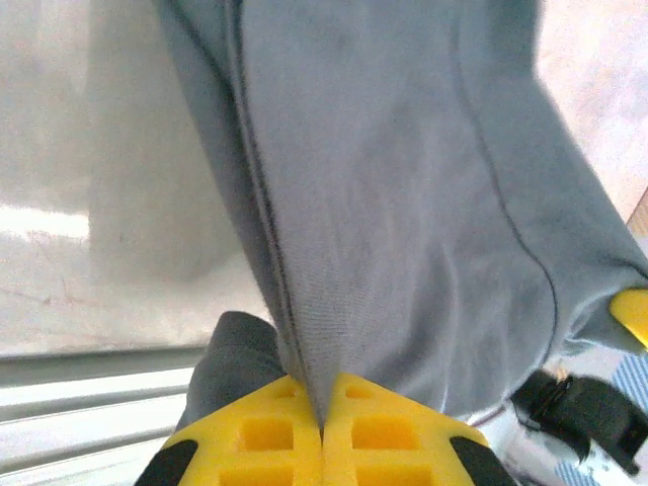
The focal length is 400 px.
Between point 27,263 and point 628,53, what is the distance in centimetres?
48.2

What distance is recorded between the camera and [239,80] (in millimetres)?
150

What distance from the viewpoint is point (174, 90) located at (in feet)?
0.489

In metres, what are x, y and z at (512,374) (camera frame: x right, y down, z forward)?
(0.114, 0.076, 0.232)

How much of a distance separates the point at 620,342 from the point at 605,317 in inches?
0.61

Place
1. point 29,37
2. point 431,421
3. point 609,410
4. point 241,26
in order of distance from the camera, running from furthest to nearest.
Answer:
point 609,410 → point 241,26 → point 29,37 → point 431,421

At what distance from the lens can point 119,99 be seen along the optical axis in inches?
5.50

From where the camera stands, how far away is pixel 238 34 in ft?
0.484

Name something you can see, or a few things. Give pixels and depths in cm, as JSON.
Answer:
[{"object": "inside-out t-shirt", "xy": [405, 203], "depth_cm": 22.4}]

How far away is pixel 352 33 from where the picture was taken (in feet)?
0.601

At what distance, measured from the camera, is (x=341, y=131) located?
0.194 meters

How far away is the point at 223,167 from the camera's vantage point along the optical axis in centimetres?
15.3

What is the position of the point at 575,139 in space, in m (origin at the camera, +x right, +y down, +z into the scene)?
(0.242, -0.099, 0.370)

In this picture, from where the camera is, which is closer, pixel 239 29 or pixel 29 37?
pixel 29 37

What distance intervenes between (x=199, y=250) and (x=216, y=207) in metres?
0.022

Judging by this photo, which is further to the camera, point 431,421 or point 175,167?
point 175,167

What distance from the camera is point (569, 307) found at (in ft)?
0.753

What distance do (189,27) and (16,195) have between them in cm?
8.3
